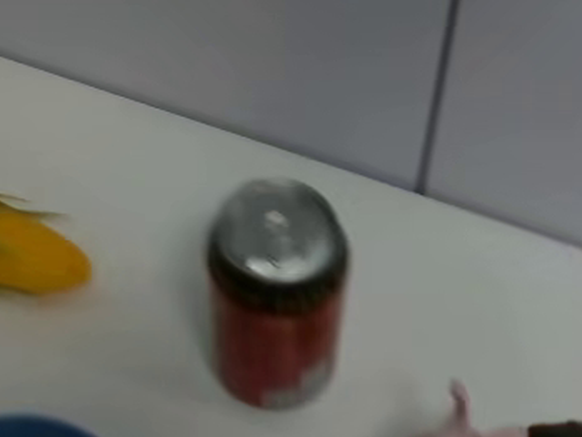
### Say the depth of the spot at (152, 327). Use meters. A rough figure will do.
In camera coordinates, the spot at (152, 327) has a depth of 0.51 meters.

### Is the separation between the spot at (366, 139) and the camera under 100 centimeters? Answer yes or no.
Yes.

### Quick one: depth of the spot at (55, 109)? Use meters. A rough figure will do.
The spot at (55, 109) has a depth from the camera of 0.61 meters.

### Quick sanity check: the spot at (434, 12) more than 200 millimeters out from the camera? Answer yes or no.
Yes.

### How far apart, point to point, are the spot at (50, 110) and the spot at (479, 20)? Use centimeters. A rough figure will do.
The spot at (50, 110) and the spot at (479, 20) sit about 27 centimeters from each other.

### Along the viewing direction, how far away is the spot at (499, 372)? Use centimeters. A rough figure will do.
Looking through the camera, the spot at (499, 372) is about 49 centimeters away.

